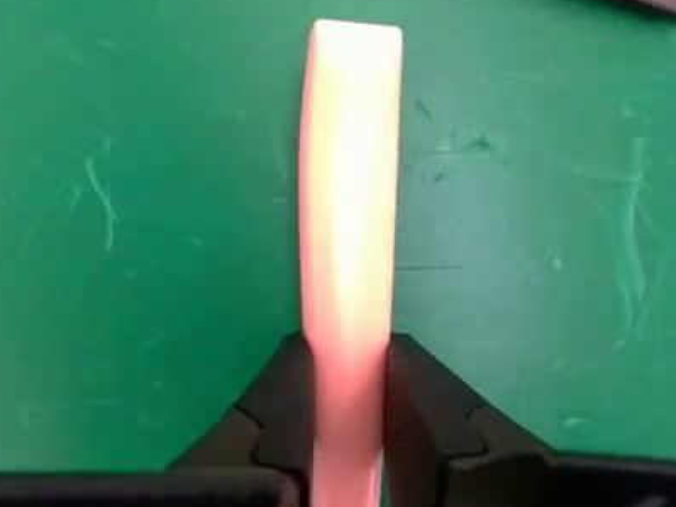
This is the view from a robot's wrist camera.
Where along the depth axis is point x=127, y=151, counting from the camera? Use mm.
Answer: It's about 100 mm away.
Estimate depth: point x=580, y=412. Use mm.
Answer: The depth is 100 mm.
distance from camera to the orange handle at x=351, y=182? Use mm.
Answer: Around 94 mm.
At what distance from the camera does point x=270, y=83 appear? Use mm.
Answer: I'd say 103 mm.
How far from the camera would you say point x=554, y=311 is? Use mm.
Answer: Roughly 102 mm from the viewpoint.
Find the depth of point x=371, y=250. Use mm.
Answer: Close to 94 mm.
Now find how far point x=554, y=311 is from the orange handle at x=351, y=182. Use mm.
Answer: Looks like 43 mm.
